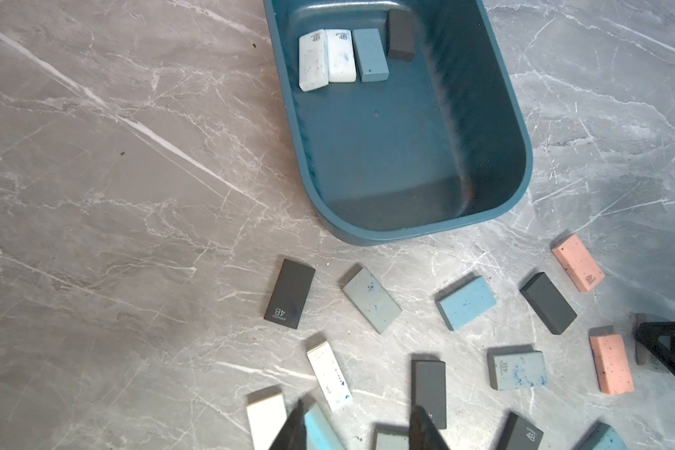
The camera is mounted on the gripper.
1. If you read the image row by row starting at the top edge, which of the white eraser near (314, 41) or the dark grey eraser near (539, 291) comes up first?
the white eraser
2. If one person said the light blue eraser near (371, 57) is left of the dark grey eraser near (539, 291) and another said the dark grey eraser near (539, 291) is left of the light blue eraser near (371, 57), which claim would be wrong, the first claim or the second claim?
the second claim
3. Which sits closer to the frame's right border: the dark grey eraser near (539, 291) or the white eraser near (314, 41)?
the dark grey eraser
4. Ranking the objects by how close they appear to the image's bottom edge, closest first, does the dark grey eraser near (539, 291) rank above the white eraser near (314, 41)?
yes
